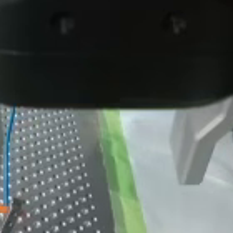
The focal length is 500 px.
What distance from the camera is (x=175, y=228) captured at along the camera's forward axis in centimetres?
61.5

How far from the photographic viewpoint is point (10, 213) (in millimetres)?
247

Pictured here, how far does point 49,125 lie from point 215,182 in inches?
11.53

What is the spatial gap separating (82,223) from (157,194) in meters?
0.16

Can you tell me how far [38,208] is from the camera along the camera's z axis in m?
0.52

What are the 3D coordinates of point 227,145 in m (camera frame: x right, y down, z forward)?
(0.202, 0.055, 0.967)

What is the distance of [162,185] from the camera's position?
27.32 inches

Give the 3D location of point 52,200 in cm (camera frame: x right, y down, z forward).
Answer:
(-6.9, 9.2, 54.4)

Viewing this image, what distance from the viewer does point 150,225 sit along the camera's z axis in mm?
593

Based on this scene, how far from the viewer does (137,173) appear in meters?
0.68

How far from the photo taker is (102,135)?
723 millimetres

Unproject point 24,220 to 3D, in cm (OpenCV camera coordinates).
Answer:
(-9.2, 10.4, 49.5)

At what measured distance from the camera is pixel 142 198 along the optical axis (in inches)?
25.03

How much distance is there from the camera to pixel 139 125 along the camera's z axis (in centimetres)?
81.3

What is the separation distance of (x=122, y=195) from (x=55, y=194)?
0.10m
